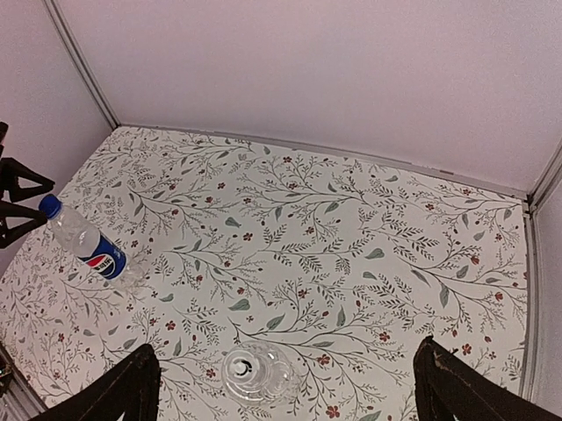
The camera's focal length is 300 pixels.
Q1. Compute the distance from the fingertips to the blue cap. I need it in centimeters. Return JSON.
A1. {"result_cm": 37.5}

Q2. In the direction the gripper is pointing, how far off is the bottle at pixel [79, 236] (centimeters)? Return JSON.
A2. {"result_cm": 24.0}

